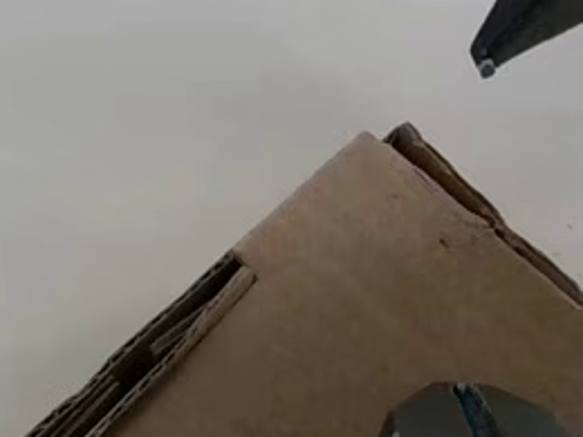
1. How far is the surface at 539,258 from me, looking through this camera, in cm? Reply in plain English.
Depth: 11.3 centimetres.
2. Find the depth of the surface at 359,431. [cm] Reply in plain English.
I'd say 9.7 centimetres.
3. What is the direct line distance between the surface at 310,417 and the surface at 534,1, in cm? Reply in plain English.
About 6.3 centimetres.
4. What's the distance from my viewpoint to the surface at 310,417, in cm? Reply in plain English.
I'd say 9.8 centimetres.
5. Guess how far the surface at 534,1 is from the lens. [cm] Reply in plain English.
I'd estimate 11.9 centimetres.
